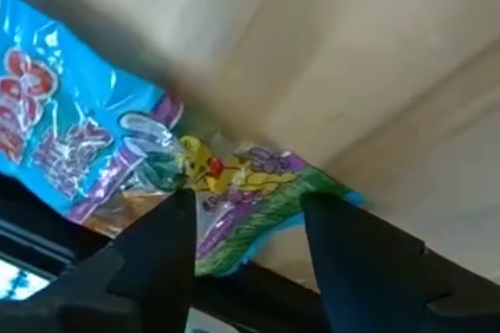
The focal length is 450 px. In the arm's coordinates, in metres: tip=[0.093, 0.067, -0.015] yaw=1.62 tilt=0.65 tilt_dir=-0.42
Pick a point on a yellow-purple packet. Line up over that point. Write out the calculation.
Yellow-purple packet: pixel (250, 190)
Spot straight below the gripper: (263, 203)
Offset right in the image ≈ -0.004 m
Offset up in the image ≈ 0.004 m
Image right, in the arm's axes = (cos(yaw), sin(yaw)) = (cos(1.62), sin(1.62)) = (-0.049, 0.999)
Image up, in the arm's axes = (-sin(yaw), cos(yaw)) = (-0.999, -0.049)
Move = offset right * image right + offset up * image up = -0.004 * (-0.049, 0.999) + 0.004 * (-0.999, -0.049) = (-0.004, -0.004) m
New position = tip + move = (0.093, 0.067) + (-0.004, -0.004) = (0.089, 0.063) m
Distance to move = sqrt((-0.004)^2 + (-0.004)^2) = 0.006 m
Lined up before the move (within 0.02 m)? 0.006 < 0.02, so yes
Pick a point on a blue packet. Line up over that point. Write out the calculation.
Blue packet: pixel (43, 115)
Spot straight below the gripper: (263, 203)
Offset right in the image ≈ -0.052 m
Offset up in the image ≈ 0.020 m
Image right, in the arm's axes = (cos(yaw), sin(yaw)) = (cos(1.62), sin(1.62)) = (-0.049, 0.999)
Image up, in the arm's axes = (-sin(yaw), cos(yaw)) = (-0.999, -0.049)
Move = offset right * image right + offset up * image up = -0.052 * (-0.049, 0.999) + 0.020 * (-0.999, -0.049) = (-0.017, -0.053) m
New position = tip + move = (0.093, 0.067) + (-0.017, -0.053) = (0.076, 0.014) m
Distance to move = sqrt((-0.017)^2 + (-0.053)^2) = 0.056 m
Lined up before the move (within 0.02 m)? 0.056 >= 0.02, so no
